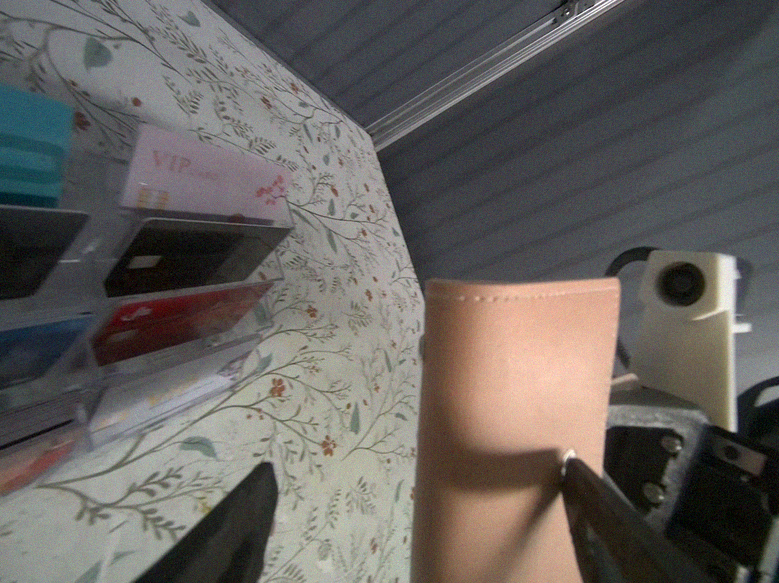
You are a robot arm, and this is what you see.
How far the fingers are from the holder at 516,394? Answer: Distance is 4.1 cm.
